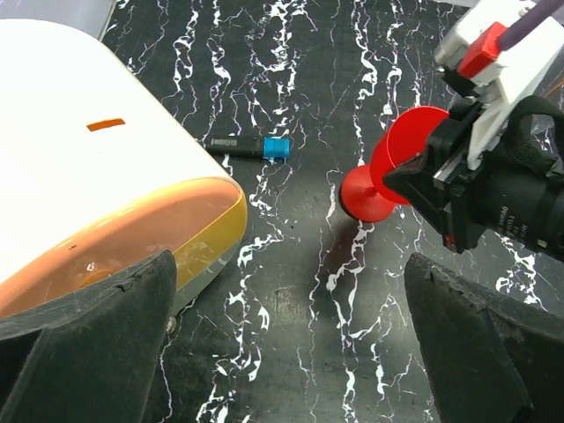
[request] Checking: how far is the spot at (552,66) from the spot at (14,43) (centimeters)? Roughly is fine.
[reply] around 43 centimetres
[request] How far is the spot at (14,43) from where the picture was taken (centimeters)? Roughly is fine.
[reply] around 24 centimetres
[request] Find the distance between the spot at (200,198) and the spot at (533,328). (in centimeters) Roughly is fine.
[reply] around 20 centimetres
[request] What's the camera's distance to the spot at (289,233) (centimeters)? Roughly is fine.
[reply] around 47 centimetres
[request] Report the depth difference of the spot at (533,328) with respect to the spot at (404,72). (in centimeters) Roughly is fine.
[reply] around -51 centimetres
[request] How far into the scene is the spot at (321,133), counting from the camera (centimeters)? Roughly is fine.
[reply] around 53 centimetres
